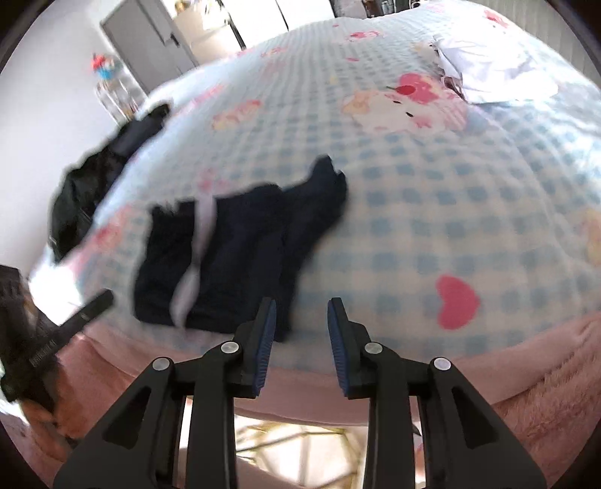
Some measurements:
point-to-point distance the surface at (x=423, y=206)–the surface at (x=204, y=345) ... 209 millimeters
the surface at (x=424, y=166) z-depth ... 177 millimeters
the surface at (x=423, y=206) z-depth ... 159 millimeters
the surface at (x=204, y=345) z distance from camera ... 170 millimeters
